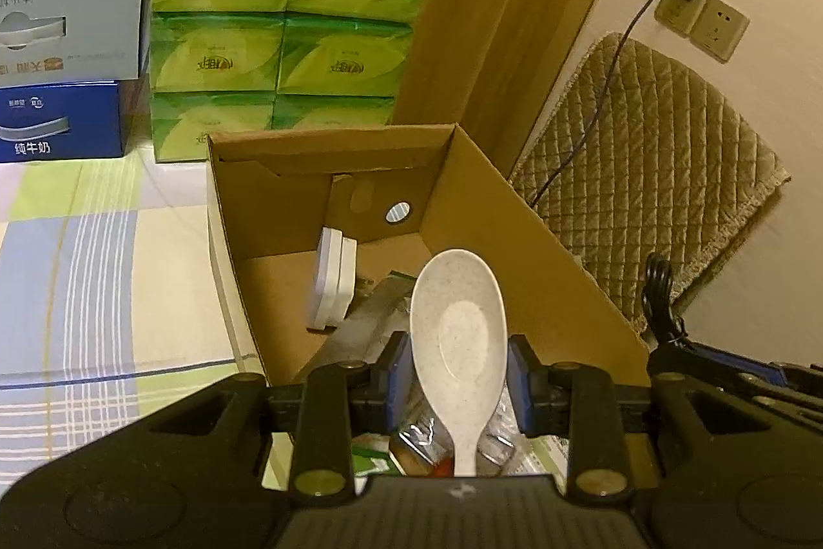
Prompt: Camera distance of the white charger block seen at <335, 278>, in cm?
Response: Looks like 33.1 cm.

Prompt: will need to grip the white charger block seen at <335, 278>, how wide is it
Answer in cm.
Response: Around 3.0 cm, I'd say.

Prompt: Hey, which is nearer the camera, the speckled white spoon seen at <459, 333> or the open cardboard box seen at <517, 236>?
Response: Looks like the speckled white spoon.

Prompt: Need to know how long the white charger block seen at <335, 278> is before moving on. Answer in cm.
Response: I'd put the white charger block seen at <335, 278> at 7.3 cm.

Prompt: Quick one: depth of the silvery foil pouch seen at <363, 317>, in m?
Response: The camera is 0.338 m from the silvery foil pouch seen at <363, 317>.

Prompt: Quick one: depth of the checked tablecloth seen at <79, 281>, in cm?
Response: It's about 30.3 cm away.

